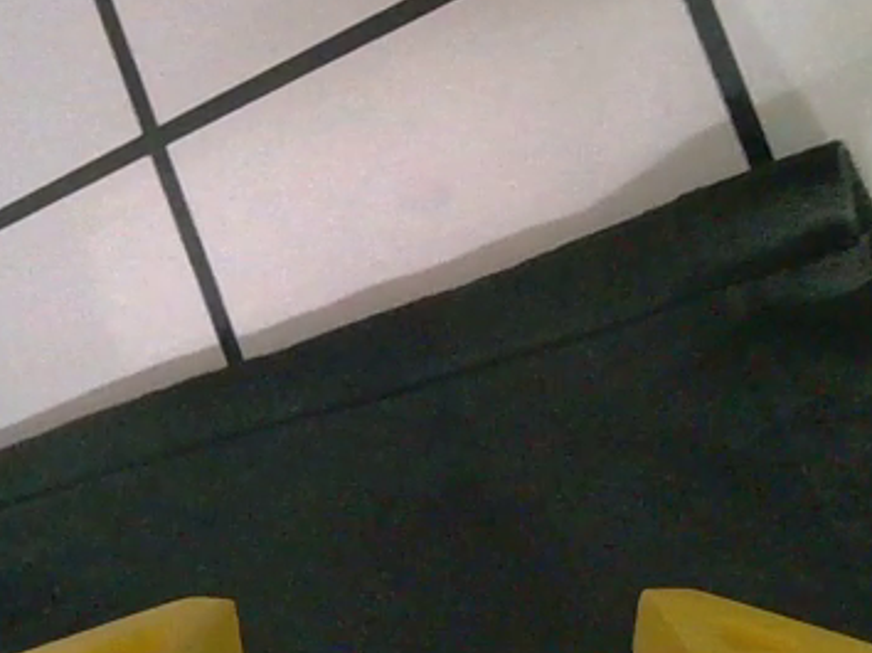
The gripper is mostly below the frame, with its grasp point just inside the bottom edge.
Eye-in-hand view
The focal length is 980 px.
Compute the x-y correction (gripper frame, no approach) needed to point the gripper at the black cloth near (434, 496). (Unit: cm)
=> right: 0.1 centimetres and down: 3.6 centimetres
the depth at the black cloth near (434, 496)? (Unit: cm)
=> around 17.0 centimetres
